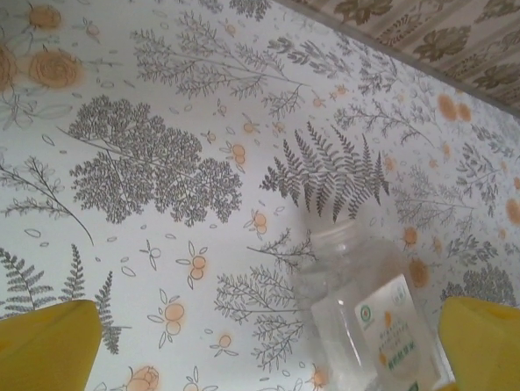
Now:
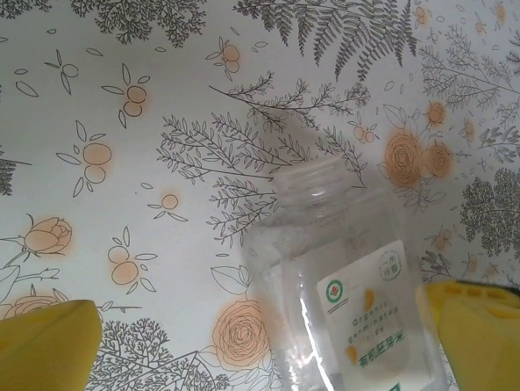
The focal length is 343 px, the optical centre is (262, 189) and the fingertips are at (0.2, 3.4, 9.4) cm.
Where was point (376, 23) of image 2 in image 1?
[358, 176]
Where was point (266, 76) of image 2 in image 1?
[285, 231]
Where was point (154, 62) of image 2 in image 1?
[210, 236]
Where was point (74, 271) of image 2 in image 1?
out of view
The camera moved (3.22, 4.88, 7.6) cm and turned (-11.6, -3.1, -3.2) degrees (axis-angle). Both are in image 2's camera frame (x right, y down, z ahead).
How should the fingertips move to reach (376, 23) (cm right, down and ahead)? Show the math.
Match in image 1: (358, 176)
Lens distortion: small
With the camera's turn undone = (358, 176) rotated by (11.6, 3.1, 3.2) degrees = (384, 110)
Shift in y = 110 − 23 = 87 px
Pixels from centre = 110 − 189 = -79 px
Depth = (focal length × move down − pixels from centre × move ahead) / shift = (343 × 4.88 − (-79) × 7.6) / 87 = (1673.84 − (-600.4)) / 87 = 2274.24 / 87 = 26.1 cm
Right of the camera ≈ 8.8 cm
Down from the camera ≈ -12.8 cm
Offset = (right, down, depth) − fingertips = (8.8, -12.8, 26.1) − (0.2, 3.4, 9.4) = (8.6, -16.2, 16.7) cm
If I closed now, would that point be between the fingertips? no
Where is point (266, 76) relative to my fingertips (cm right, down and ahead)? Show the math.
Match in image 1: (285, 231)
Lens distortion: small
With the camera's turn undone = (285, 231) rotated by (11.6, 3.1, 3.2) degrees = (303, 163)
Shift in y = 163 − 76 = 87 px
Pixels from centre = 163 − 189 = -26 px
Depth = (focal length × move down − pixels from centre × move ahead) / shift = (343 × 4.88 − (-26) × 7.6) / 87 = (1673.84 − (-197.6)) / 87 = 1871.44 / 87 = 21.5 cm
Right of the camera = (x − centre x) × depth / focal length = (266 − 262) × 21.5 / 343 = 0.3 cm
Down from the camera = (y − centre y) × depth / focal length = (76 − 189) × 21.5 / 343 = -7.1 cm
Offset = (right, down, depth) − fingertips = (0.3, -7.1, 21.5) − (0.2, 3.4, 9.4) = (0.1, -10.5, 12.1) cm
If I closed now, would that point be between the fingertips? no
